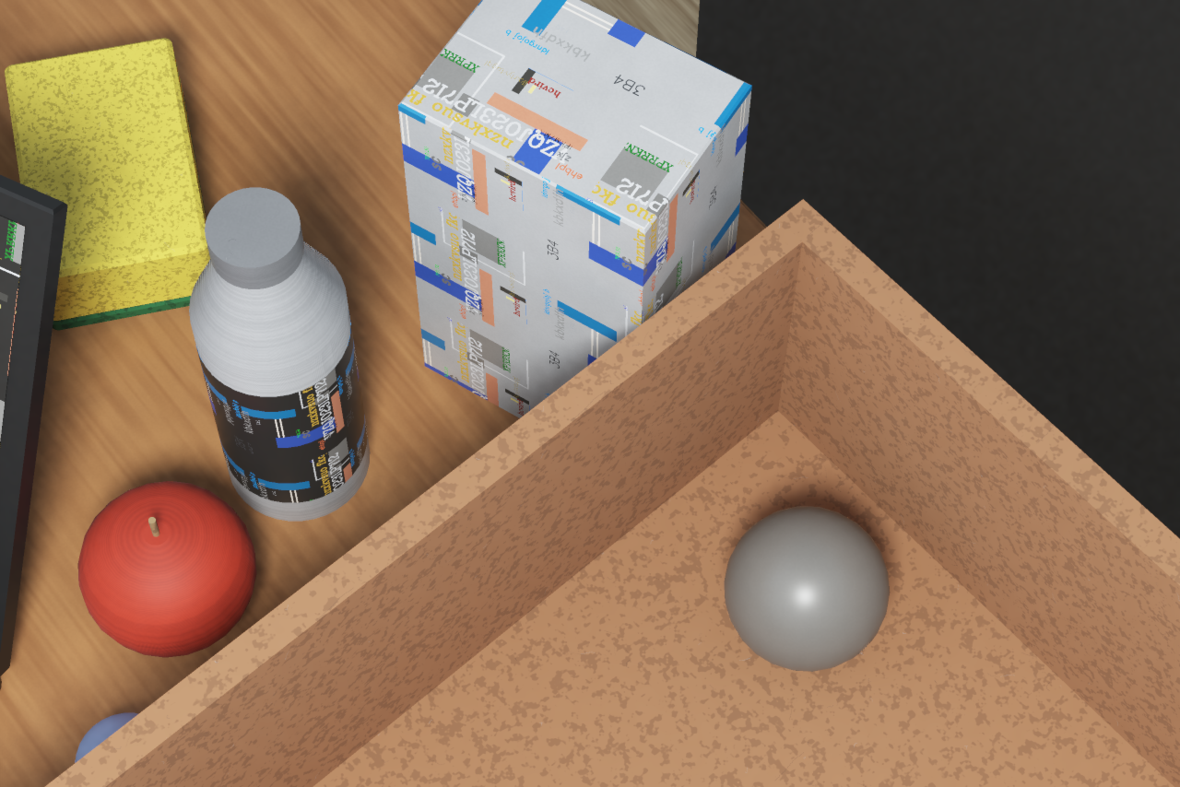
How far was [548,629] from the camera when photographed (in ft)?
3.016

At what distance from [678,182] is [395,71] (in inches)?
10.18

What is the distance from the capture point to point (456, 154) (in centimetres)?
83.0

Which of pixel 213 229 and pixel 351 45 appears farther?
pixel 351 45

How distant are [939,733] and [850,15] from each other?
66.7 cm

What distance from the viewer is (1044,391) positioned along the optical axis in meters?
1.542

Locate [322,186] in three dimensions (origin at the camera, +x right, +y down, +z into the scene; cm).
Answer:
(-10.4, -8.0, 101.3)

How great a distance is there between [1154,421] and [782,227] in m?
0.646

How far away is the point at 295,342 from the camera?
84.3cm

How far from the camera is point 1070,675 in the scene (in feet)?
2.963

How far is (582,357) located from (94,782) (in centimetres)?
23.0

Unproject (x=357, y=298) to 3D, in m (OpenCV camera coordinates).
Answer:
(-0.088, -0.036, 0.988)

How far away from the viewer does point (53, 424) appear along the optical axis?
0.961 metres

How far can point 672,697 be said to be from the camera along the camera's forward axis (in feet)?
2.977

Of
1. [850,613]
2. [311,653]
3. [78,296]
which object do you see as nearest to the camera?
[311,653]

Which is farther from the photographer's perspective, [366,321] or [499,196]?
[366,321]

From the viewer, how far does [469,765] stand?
0.895m
